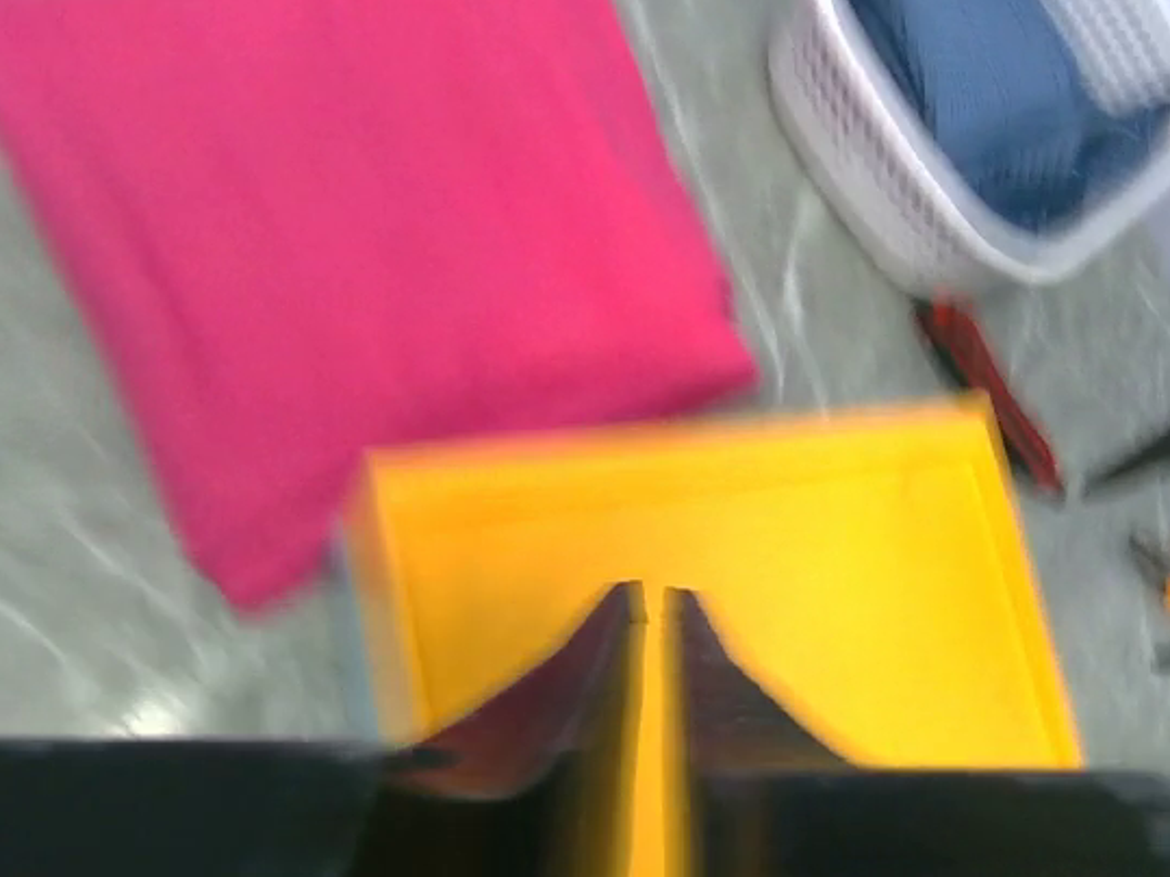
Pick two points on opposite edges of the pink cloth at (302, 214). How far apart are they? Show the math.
Physical size: about 27.7 cm
Opposite edges: (85, 312), (635, 65)
Size in the image = sqrt((635 - 85)^2 + (312 - 65)^2) = 603 px
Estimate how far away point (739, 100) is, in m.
0.511
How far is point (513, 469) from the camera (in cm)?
23.6
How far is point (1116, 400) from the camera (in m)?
0.623
